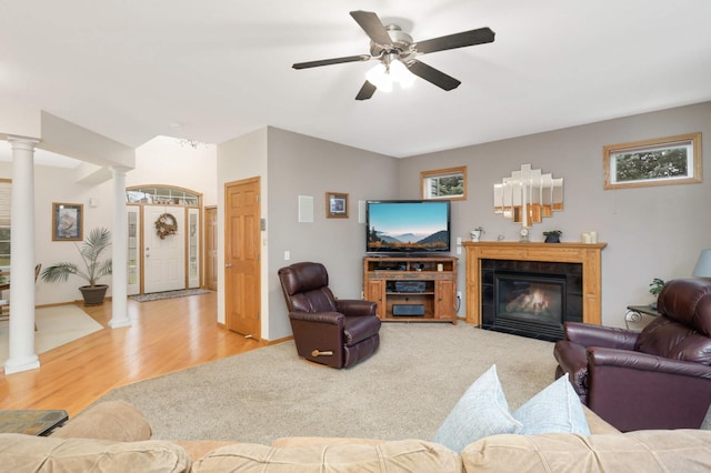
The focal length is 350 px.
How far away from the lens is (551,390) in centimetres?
121

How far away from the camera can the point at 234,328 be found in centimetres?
470

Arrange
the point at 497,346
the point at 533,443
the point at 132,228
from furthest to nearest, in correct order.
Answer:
the point at 132,228 → the point at 497,346 → the point at 533,443

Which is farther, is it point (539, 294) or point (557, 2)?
point (539, 294)

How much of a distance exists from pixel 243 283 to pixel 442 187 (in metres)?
3.45

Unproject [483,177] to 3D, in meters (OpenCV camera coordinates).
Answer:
(1.92, -0.89, 5.16)

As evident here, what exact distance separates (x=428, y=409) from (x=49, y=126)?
14.9 feet

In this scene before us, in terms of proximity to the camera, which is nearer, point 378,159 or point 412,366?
point 412,366

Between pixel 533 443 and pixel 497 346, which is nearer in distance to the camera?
pixel 533 443

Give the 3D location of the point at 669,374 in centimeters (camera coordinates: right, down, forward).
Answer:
(195, 86, 215)

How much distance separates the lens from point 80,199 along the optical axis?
6.72m

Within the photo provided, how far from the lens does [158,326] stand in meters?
4.98

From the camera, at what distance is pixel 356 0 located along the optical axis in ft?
6.29

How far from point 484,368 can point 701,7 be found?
10.2 feet

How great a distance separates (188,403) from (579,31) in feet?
12.8

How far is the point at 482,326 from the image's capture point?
16.3 feet

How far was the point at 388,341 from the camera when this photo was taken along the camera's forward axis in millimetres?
4328

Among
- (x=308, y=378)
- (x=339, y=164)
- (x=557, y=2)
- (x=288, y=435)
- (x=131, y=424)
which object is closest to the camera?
(x=131, y=424)

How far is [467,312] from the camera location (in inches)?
207

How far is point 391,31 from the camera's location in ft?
6.98

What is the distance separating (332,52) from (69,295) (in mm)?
7088

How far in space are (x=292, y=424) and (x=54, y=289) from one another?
647cm

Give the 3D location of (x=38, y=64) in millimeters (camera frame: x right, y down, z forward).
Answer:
(-2371, -1283, 2584)
